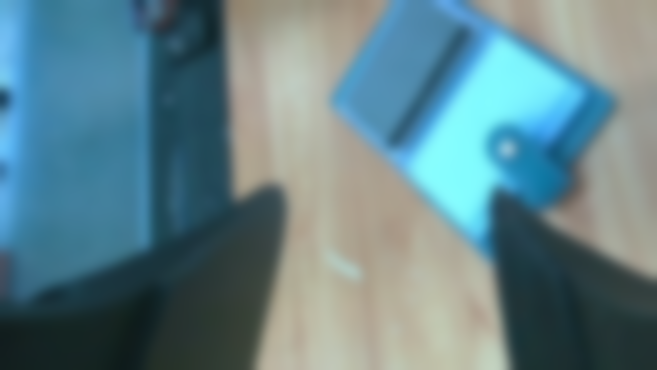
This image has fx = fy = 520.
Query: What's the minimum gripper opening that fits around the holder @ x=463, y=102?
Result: Somewhere near 10.0 cm.
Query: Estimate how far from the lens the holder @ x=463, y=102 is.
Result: 29.1 cm from the camera.
